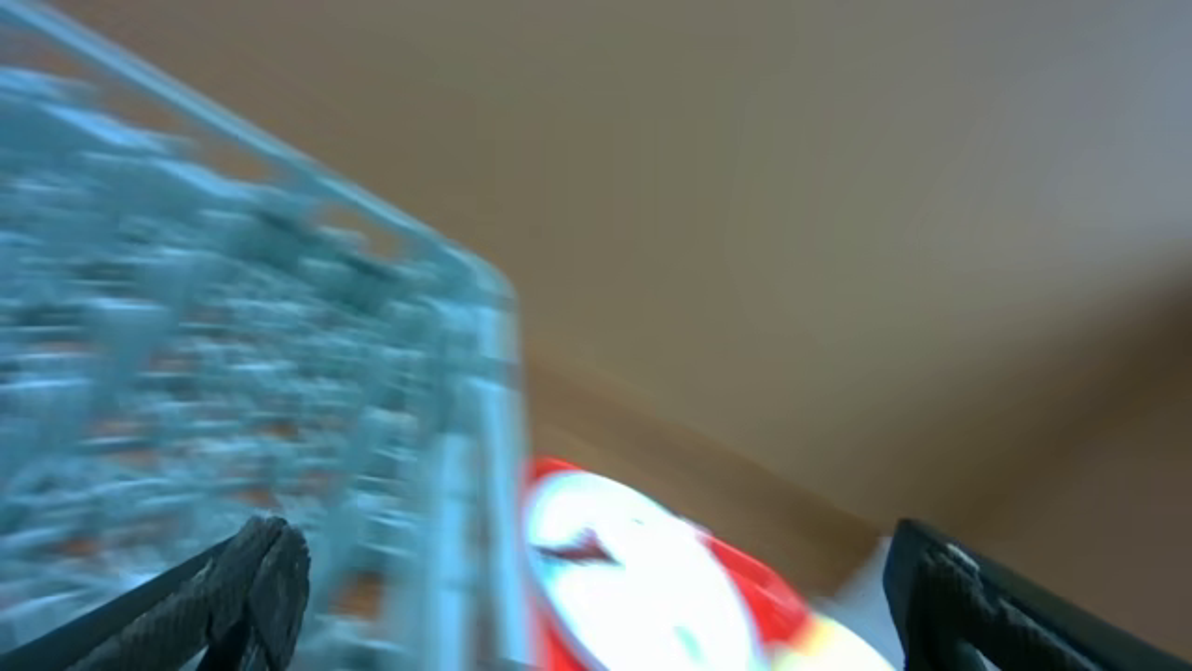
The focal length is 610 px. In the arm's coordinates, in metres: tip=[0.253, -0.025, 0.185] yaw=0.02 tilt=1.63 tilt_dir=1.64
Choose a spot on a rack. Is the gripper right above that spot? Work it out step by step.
Rack: pixel (226, 336)
Where the gripper would land: below the image
Gap right in the image ≈ -0.141 m
Gap up in the image ≈ 0.258 m
Image right, in the arm's axes = (cos(yaw), sin(yaw)) = (cos(0.02), sin(0.02)) = (1.000, 0.020)
Image up, in the arm's axes = (-sin(yaw), cos(yaw)) = (-0.020, 1.000)
Move = gap right × image right + gap up × image up = -0.141 × (1.000, 0.020) + 0.258 × (-0.020, 1.000) = (-0.146, 0.255) m
Goal = tip + move = (0.253, -0.025) + (-0.146, 0.255) = (0.107, 0.230) m
Length of the move = √((-0.146)² + 0.255²) = 0.294 m
Lined up (within 0.02 m)? 0.294 ≥ 0.02, so no
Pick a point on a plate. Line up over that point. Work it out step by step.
Plate: pixel (634, 578)
Where the gripper would land: below the image
Gap right in the image ≈ 0.174 m
Gap up in the image ≈ 0.267 m
Image right, in the arm's axes = (cos(yaw), sin(yaw)) = (cos(0.02), sin(0.02)) = (1.000, 0.020)
Image up, in the arm's axes = (-sin(yaw), cos(yaw)) = (-0.020, 1.000)
Move = gap right × image right + gap up × image up = 0.174 × (1.000, 0.020) + 0.267 × (-0.020, 1.000) = (0.169, 0.270) m
Goal = tip + move = (0.253, -0.025) + (0.169, 0.270) = (0.422, 0.245) m
Length of the move = √(0.169² + 0.270²) = 0.319 m
Lined up before the move (within 0.02 m)? 0.319 ≥ 0.02, so no
